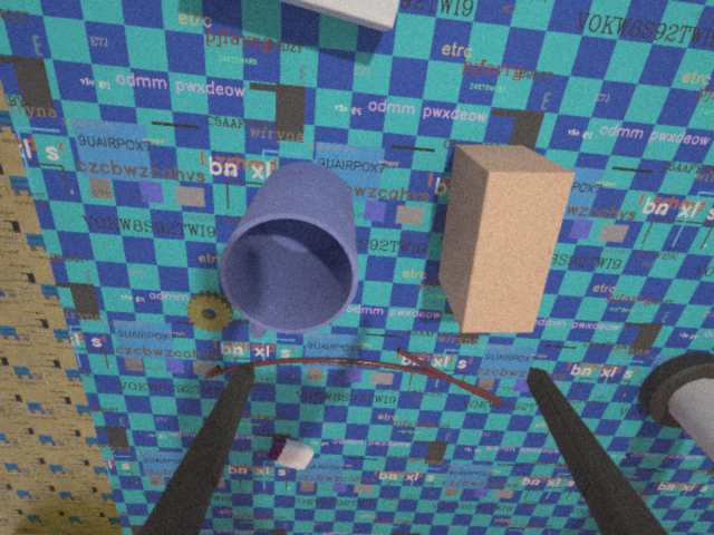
Distance of the plug at (290, 454) from the lens?
a: 233 mm b: 451 mm c: 872 mm d: 1687 mm
b

How far is the gear at (212, 303) from the mug at (293, 254)?
a: 131 mm b: 89 mm c: 192 mm
b

How far away from the viewer does pixel (307, 489) sit?
a: 237 mm b: 112 mm c: 500 mm d: 53 mm
c

I want to know how far the box at (501, 235) is from the camera.
a: 502 mm b: 261 mm
b

I need to know: is the gear at (212, 303) over 770 mm from the camera?
a: Yes b: No
b

Which is nearer to the camera, would you say: pixel (544, 320) or the mug at (293, 254)?
a: pixel (544, 320) b: the mug at (293, 254)
b

Could you figure out which of pixel (642, 47) and pixel (499, 362) is farther away?
a: pixel (642, 47) b: pixel (499, 362)
b

